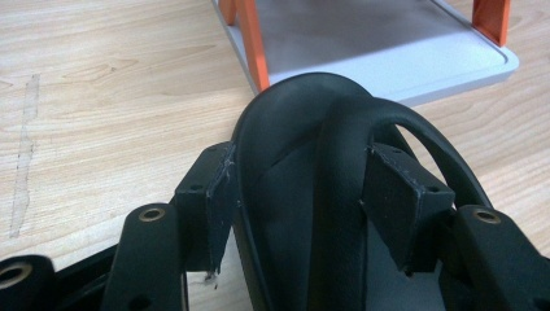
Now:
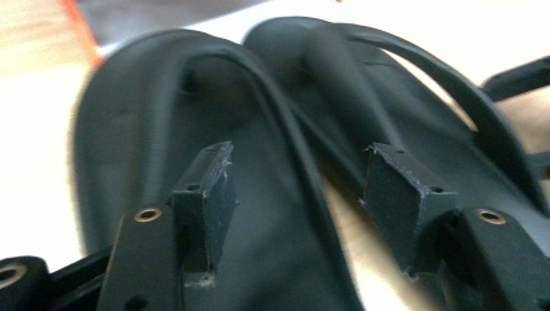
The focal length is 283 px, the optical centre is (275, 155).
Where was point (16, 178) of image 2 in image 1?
hidden
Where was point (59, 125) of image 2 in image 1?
hidden
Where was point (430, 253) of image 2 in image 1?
on the gripper
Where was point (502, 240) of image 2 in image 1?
on the gripper
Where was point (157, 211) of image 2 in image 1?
on the gripper
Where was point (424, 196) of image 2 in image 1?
on the gripper
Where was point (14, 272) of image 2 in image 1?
on the gripper
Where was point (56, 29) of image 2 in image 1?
[215, 51]
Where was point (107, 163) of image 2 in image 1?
[274, 198]
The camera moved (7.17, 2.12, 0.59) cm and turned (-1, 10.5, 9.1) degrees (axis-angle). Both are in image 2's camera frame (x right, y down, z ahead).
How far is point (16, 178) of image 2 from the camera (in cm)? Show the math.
Same point in image 1: hidden, so can't triangulate
Depth ≈ 16.6 cm
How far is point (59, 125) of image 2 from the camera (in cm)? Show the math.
Same point in image 1: hidden, so can't triangulate
Depth ≈ 19.0 cm
